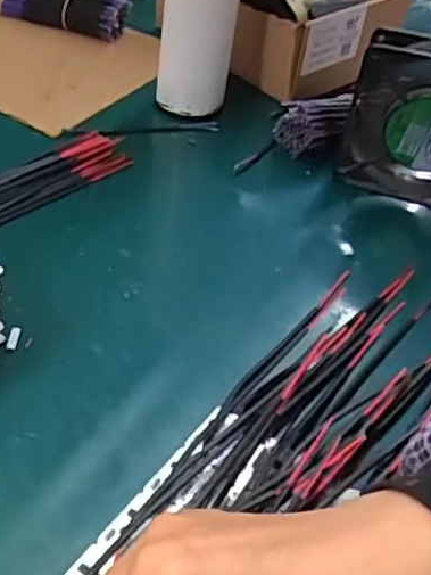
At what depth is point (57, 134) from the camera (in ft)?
1.93

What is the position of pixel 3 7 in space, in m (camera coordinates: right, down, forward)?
(-0.229, -0.305, 0.732)

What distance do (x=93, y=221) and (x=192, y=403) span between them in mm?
165

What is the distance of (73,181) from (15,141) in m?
0.08

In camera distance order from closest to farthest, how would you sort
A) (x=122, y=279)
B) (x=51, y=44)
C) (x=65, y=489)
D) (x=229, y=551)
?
(x=229, y=551), (x=65, y=489), (x=122, y=279), (x=51, y=44)

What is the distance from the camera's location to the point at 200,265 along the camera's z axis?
1.596 ft

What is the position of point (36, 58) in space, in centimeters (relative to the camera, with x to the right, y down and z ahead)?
(-17.5, -22.5, 66.8)

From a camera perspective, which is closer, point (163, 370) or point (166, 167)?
point (163, 370)

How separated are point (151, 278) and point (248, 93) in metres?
0.28

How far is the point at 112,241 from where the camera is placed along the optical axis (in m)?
0.49

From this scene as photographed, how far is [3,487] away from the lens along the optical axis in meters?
0.34

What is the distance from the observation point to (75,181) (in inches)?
21.31

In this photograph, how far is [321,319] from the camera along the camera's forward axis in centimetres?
46.2

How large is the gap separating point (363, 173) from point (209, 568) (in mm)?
408

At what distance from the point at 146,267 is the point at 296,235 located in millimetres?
121

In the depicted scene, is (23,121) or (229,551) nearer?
(229,551)

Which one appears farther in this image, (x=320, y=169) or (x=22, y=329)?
(x=320, y=169)

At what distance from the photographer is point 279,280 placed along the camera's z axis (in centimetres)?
49.0

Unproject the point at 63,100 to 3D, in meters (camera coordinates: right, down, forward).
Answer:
(-0.142, -0.174, 0.638)

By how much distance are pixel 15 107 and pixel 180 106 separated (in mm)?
148

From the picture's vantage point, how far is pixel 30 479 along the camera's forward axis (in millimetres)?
351

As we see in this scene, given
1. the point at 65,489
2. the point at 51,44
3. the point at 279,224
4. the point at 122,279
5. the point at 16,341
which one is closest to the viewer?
the point at 65,489

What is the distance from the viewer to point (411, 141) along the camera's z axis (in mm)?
548
